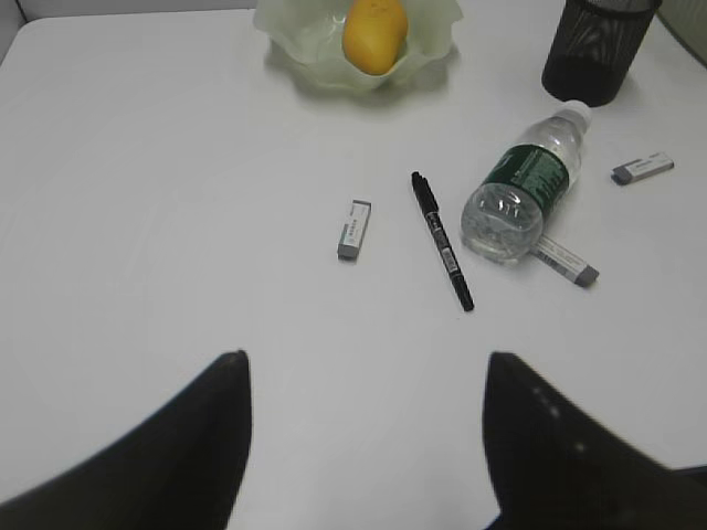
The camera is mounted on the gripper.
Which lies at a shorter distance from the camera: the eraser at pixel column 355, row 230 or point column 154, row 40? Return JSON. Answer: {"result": "eraser at pixel column 355, row 230"}
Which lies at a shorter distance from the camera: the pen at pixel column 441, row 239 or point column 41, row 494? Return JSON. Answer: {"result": "point column 41, row 494"}
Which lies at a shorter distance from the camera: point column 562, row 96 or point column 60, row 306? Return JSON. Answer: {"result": "point column 60, row 306"}
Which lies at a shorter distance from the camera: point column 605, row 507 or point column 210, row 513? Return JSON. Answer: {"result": "point column 605, row 507"}
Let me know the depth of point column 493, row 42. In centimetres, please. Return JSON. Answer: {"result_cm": 62}
